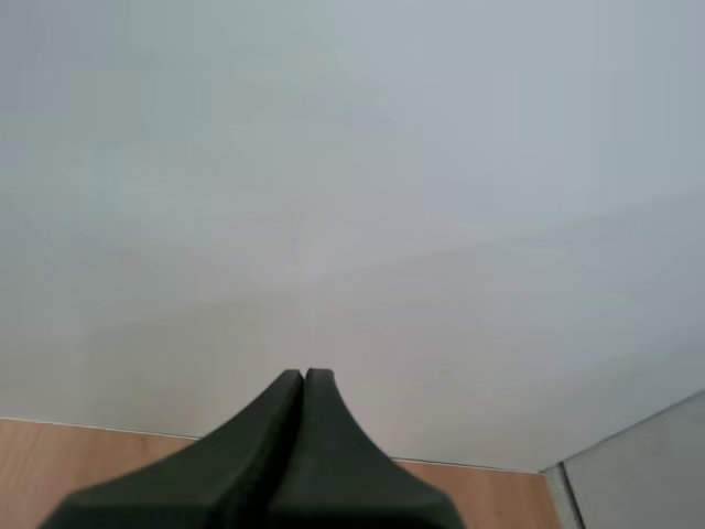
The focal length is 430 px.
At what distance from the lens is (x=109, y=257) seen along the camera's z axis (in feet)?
0.851

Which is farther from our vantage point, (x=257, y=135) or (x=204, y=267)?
(x=204, y=267)

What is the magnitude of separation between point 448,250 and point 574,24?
0.132 metres

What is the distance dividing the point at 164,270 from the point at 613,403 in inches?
18.20

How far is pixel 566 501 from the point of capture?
0.589 metres

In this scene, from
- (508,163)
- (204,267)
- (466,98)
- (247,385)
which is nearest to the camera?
(466,98)

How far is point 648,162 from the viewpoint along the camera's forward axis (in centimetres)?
21.6

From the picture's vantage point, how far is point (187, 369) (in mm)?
372

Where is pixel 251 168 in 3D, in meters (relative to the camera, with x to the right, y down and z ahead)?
(-0.052, -0.050, 0.213)

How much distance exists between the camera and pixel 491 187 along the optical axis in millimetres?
226

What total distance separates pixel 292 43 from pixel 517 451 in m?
0.572

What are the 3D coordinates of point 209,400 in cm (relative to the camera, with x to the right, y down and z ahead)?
(-14.4, 13.0, 42.0)

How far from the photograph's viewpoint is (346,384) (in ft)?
1.310

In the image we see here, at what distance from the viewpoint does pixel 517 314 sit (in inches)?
12.58

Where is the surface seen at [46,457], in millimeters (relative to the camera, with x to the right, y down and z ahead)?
(-315, 193, 432)

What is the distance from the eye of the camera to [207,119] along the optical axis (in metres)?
0.192

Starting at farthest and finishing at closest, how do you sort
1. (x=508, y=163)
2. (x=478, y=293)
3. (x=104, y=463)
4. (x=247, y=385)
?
(x=104, y=463), (x=247, y=385), (x=478, y=293), (x=508, y=163)

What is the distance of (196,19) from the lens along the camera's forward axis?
0.526 ft

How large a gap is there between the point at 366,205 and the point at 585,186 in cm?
11.8

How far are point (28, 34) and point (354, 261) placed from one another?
0.185 m

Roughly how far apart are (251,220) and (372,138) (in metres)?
0.084

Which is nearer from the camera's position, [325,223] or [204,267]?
[325,223]

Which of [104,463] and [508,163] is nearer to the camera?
[508,163]
